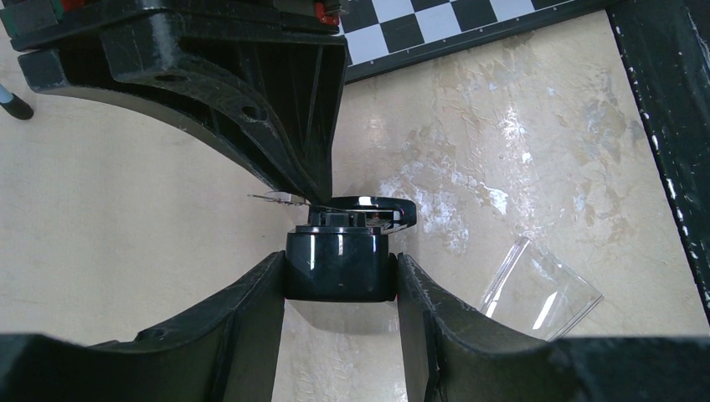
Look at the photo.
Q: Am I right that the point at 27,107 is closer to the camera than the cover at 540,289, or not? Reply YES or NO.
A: NO.
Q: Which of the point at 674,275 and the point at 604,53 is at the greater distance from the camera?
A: The point at 604,53.
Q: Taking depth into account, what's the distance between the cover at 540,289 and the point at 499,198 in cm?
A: Approximately 8.5 centimeters.
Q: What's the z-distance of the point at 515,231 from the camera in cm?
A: Approximately 31.7 centimeters.
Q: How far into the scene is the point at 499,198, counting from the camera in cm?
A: Approximately 32.5 centimeters.
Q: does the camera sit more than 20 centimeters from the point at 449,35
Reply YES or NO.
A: YES.
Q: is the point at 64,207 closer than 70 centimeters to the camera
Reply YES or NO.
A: YES.
